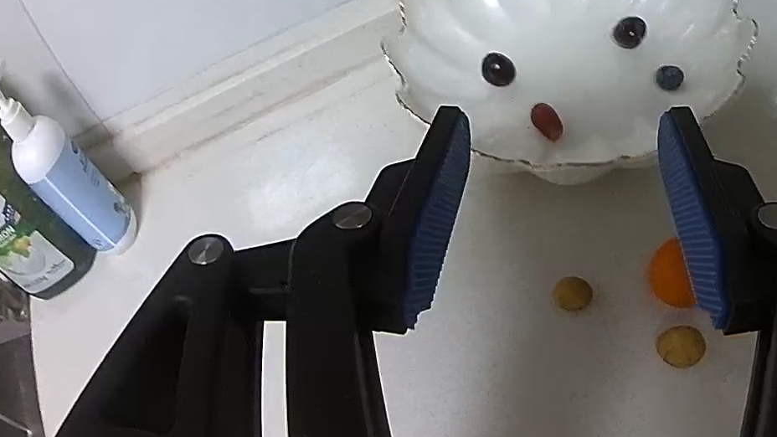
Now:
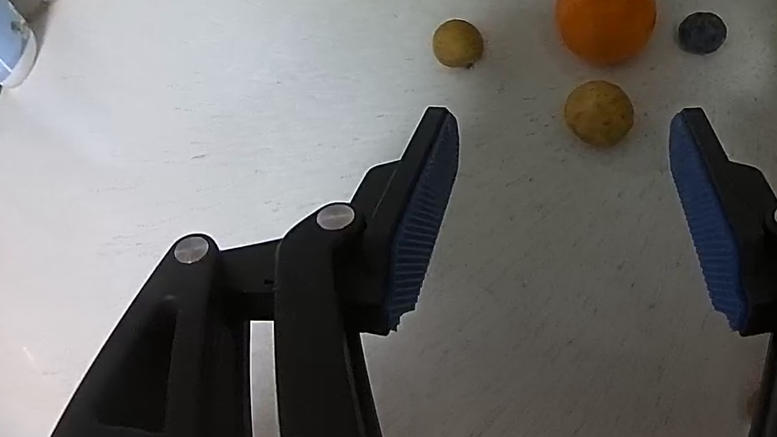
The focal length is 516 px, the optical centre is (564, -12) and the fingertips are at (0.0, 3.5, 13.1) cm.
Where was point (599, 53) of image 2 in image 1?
[680, 299]
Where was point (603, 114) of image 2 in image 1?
[686, 352]
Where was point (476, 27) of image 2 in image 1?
[588, 283]
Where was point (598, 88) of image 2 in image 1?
[681, 332]
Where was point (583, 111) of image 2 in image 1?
[671, 350]
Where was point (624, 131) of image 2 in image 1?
[699, 359]
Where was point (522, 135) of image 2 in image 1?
[623, 363]
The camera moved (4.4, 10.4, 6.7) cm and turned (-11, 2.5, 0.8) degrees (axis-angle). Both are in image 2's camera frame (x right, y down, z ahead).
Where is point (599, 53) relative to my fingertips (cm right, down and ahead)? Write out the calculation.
In image 1: (680, 299)
Lens distortion: too large to triangulate
Depth by eye ≈ 22.2 cm
Right of the camera = (x − centre x) × depth ÷ focal length = (599 − 564) × 22.2 ÷ 516 = 1.5 cm
Down from the camera = (y − centre y) × depth ÷ focal length = (53 − (-12)) × 22.2 ÷ 516 = 2.8 cm
Offset = (right, down, depth) − fingertips = (1.5, 2.8, 22.2) − (0.0, 3.5, 13.1) = (1.5, -0.7, 9.1) cm
Between the fingers? no
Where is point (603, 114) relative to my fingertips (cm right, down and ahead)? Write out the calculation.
In image 1: (686, 352)
Lens distortion: too large to triangulate
Depth by eye ≈ 19.5 cm
Right of the camera = (x − centre x) × depth ÷ focal length = (603 − 564) × 19.5 ÷ 516 = 1.5 cm
Down from the camera = (y − centre y) × depth ÷ focal length = (114 − (-12)) × 19.5 ÷ 516 = 4.8 cm
Offset = (right, down, depth) − fingertips = (1.5, 4.8, 19.5) − (0.0, 3.5, 13.1) = (1.5, 1.3, 6.4) cm
Between the fingers? no
